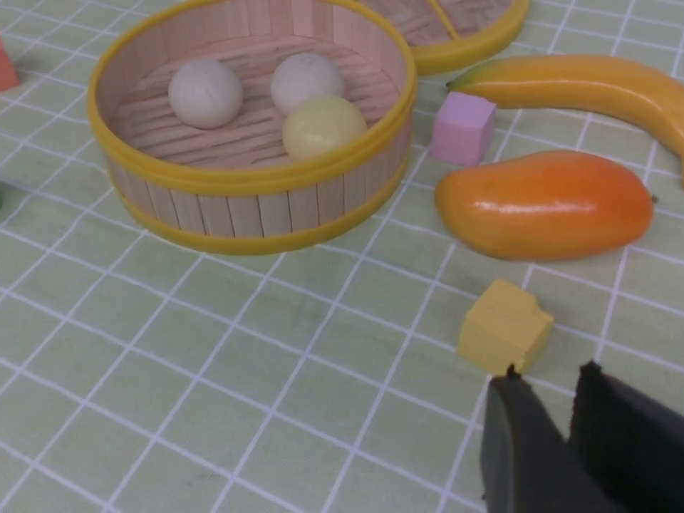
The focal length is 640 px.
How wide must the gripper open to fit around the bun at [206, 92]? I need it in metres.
0.053 m.
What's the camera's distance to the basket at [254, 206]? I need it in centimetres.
38.9 cm.
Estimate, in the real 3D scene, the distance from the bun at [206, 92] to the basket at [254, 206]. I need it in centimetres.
11.2 cm.
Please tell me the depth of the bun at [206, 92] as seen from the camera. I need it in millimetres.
450 mm.
